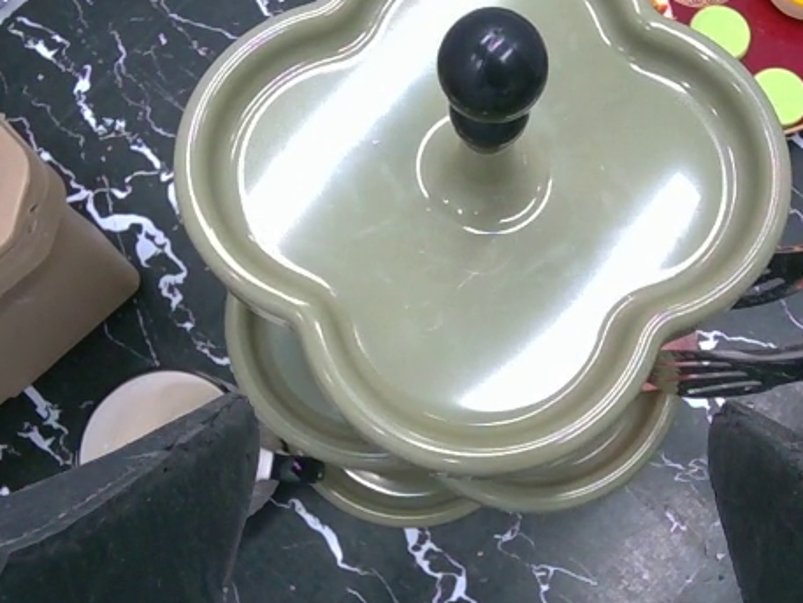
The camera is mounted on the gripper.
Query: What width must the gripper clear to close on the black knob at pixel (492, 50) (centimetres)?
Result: 2.7 cm
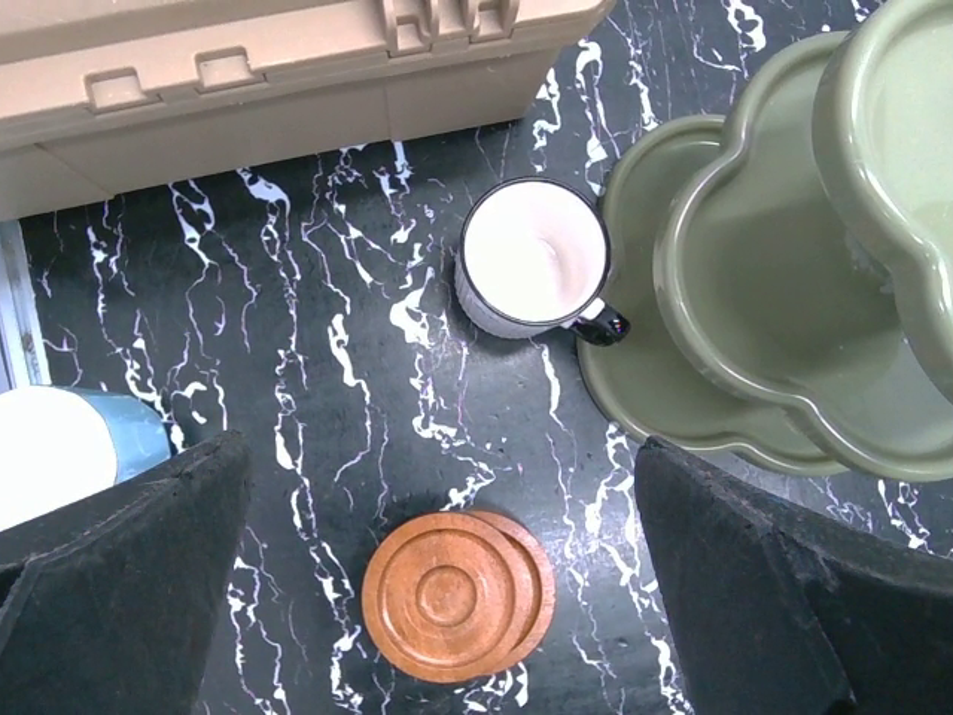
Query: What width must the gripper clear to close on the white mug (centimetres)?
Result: 8.9 cm
